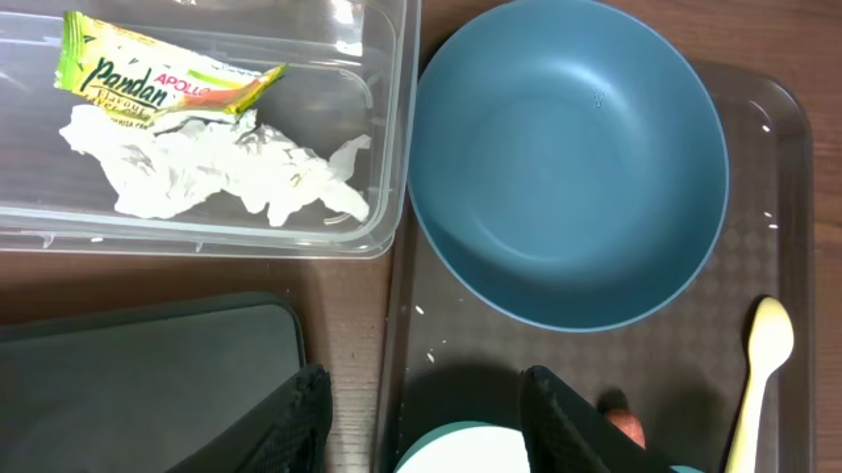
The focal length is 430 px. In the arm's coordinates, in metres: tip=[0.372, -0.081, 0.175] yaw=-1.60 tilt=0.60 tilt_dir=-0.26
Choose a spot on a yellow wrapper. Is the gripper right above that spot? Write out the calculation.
Yellow wrapper: at (141, 78)
Where the gripper would land: (377, 325)
Offset right in the image: about -0.146 m
Offset up in the image: about 0.146 m
Image right, in the arm's axes = (cos(yaw), sin(yaw)) = (cos(-1.60), sin(-1.60)) = (-0.029, -1.000)
Image up, in the arm's axes = (-sin(yaw), cos(yaw)) = (1.000, -0.029)
Move = offset right * image right + offset up * image up = -0.146 * (-0.029, -1.000) + 0.146 * (1.000, -0.029) = (0.150, 0.142) m
Goal = tip + move = (0.372, -0.081) + (0.150, 0.142) = (0.522, 0.061) m
Distance to move = sqrt(0.150^2 + 0.142^2) = 0.207 m
Lined up (within 0.02 m)? 0.207 >= 0.02, so no
